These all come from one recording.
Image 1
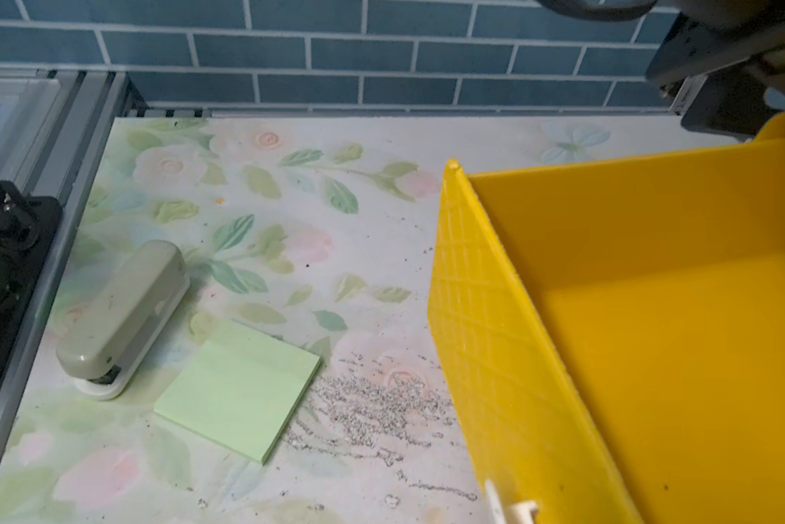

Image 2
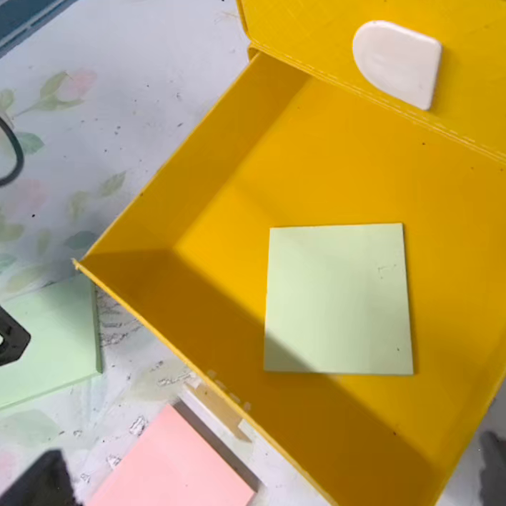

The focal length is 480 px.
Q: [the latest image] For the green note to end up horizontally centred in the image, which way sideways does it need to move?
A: Left
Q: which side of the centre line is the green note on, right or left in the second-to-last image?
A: Left
